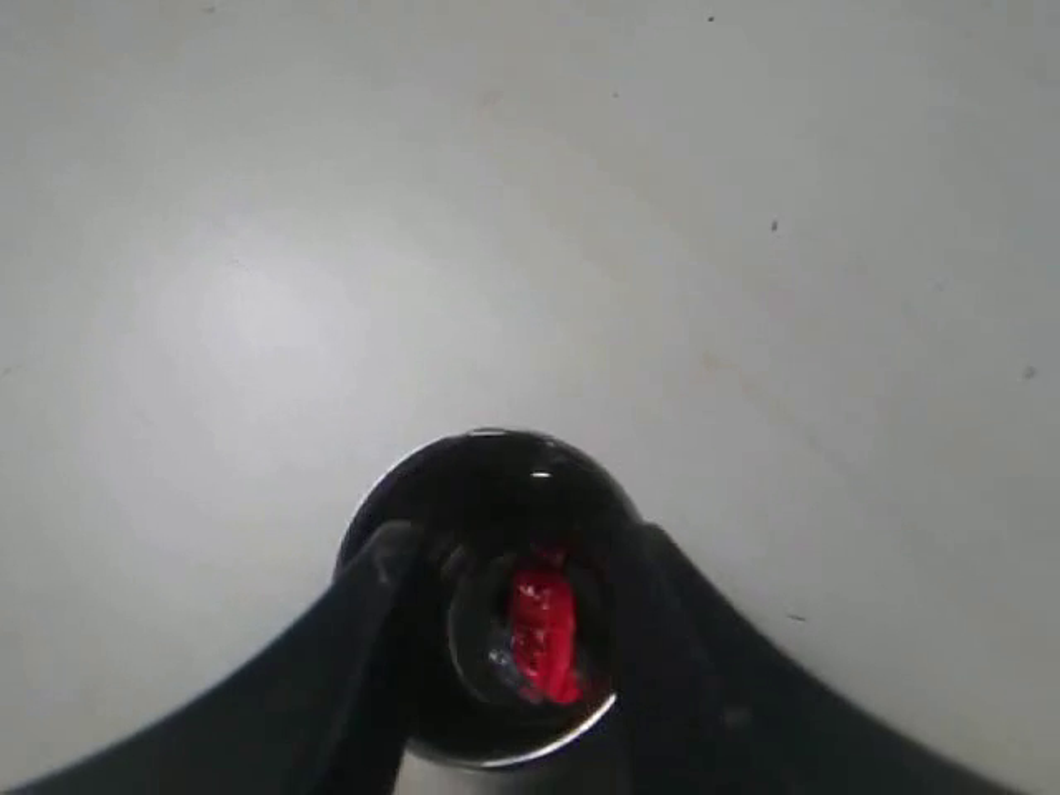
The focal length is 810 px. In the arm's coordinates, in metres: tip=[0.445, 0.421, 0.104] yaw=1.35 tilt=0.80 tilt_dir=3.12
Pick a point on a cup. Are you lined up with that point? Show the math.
Cup: pixel (487, 481)
Going straight down, the gripper lands at: (570, 626)
Error right in the picture ≈ -0.018 m
Error up in the picture ≈ 0.030 m
Picture right, in the arm's axes = (cos(yaw), sin(yaw)) = (cos(1.35), sin(1.35)) = (0.219, 0.976)
Picture up, in the arm's axes = (-sin(yaw), cos(yaw)) = (-0.976, 0.219)
Move = error right × picture right + error up × picture up = -0.018 × (0.219, 0.976) + 0.030 × (-0.976, 0.219) = (-0.033, -0.011) m
Goal = tip + move = (0.445, 0.421) + (-0.033, -0.011) = (0.412, 0.410) m
Distance to move = √((-0.033)² + (-0.011)²) = 0.035 m
Lined up (within 0.02 m)? 0.035 ≥ 0.02, so no
